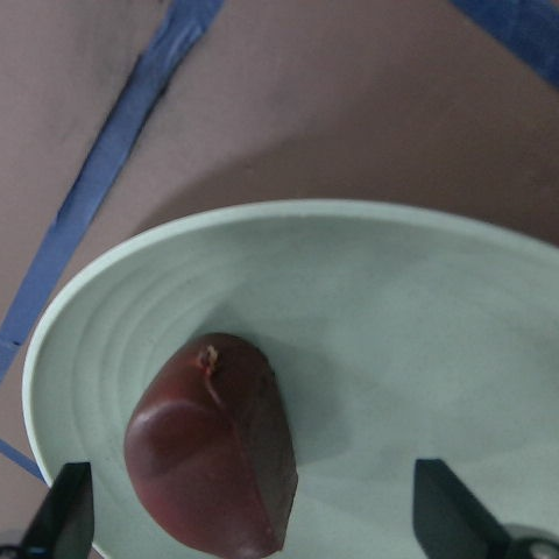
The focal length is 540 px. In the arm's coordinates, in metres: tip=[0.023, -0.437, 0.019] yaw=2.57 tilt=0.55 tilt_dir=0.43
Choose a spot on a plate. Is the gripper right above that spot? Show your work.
Plate: pixel (416, 331)
Spot straight below the gripper: (249, 474)
Error right in the picture: about 0.038 m
Error up in the picture: about 0.048 m
Picture right, in the arm's axes = (cos(yaw), sin(yaw)) = (cos(2.57), sin(2.57)) = (-0.841, 0.541)
Picture up, in the arm's axes = (-sin(yaw), cos(yaw)) = (-0.541, -0.841)
Move = error right * picture right + error up * picture up = 0.038 * (-0.841, 0.541) + 0.048 * (-0.541, -0.841) = (-0.058, -0.020) m
New position = tip + move = (0.023, -0.437) + (-0.058, -0.020) = (-0.035, -0.457) m
Distance to move = sqrt((-0.058)^2 + (-0.020)^2) = 0.061 m
Lined up (within 0.02 m)? 0.061 >= 0.02, so no
